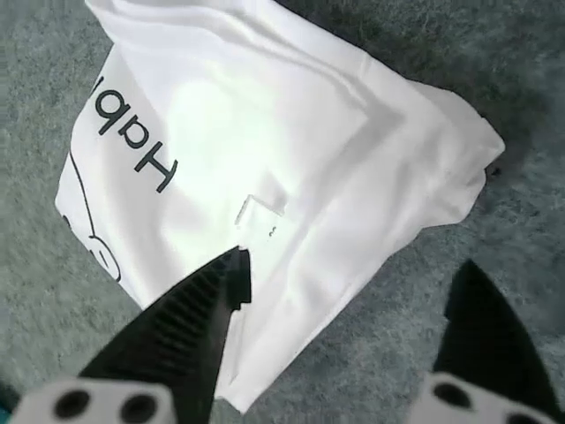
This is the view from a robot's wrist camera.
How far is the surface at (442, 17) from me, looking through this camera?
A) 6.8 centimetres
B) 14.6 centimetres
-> B) 14.6 centimetres
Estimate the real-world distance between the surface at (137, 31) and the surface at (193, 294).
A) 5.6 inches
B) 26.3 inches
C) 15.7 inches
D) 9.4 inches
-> A) 5.6 inches
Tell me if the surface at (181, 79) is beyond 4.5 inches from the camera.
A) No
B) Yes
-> B) Yes
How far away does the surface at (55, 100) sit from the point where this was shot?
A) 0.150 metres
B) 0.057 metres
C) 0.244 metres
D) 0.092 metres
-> C) 0.244 metres
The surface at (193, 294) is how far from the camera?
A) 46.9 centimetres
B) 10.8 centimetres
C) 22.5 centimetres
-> B) 10.8 centimetres
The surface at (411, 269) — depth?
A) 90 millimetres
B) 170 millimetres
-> B) 170 millimetres
